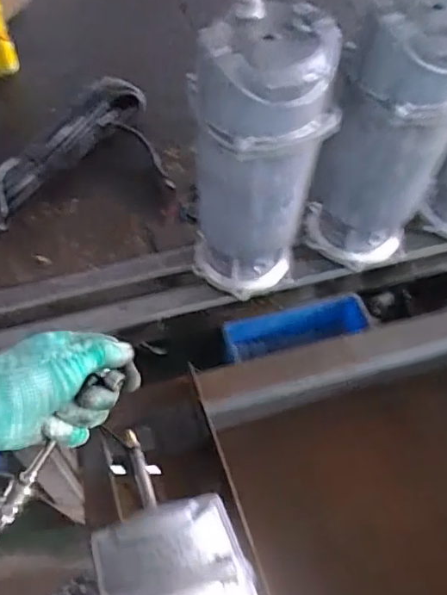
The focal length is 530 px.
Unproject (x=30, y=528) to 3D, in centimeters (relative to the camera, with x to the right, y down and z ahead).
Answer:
(-48.6, 57.9, 123.5)

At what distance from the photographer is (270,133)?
0.531m

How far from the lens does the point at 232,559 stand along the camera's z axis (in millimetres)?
388

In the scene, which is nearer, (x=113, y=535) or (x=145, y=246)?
(x=113, y=535)

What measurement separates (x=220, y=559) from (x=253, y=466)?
514 millimetres

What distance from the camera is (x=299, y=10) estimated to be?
54.0cm

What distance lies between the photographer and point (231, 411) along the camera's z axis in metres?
0.649

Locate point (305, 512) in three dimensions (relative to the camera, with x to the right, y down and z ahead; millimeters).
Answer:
(138, 362, 865)

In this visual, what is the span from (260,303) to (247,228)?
0.488ft

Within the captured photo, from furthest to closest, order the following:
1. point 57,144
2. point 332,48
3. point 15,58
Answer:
point 15,58
point 57,144
point 332,48

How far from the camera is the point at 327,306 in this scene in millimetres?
1495

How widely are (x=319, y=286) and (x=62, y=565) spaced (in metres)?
0.983

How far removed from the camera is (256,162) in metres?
0.540

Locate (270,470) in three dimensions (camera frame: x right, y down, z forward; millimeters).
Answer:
(81, 297, 887)

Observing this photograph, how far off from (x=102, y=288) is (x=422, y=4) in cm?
45.9

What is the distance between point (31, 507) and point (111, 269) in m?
0.830

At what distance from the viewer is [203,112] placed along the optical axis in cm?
53.4

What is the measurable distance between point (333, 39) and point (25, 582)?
4.246 feet

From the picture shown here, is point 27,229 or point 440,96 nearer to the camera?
point 440,96

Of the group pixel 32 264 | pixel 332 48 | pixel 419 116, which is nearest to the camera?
pixel 332 48

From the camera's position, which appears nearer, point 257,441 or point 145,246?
point 145,246

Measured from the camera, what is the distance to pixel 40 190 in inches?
31.11

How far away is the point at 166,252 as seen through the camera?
0.745 meters
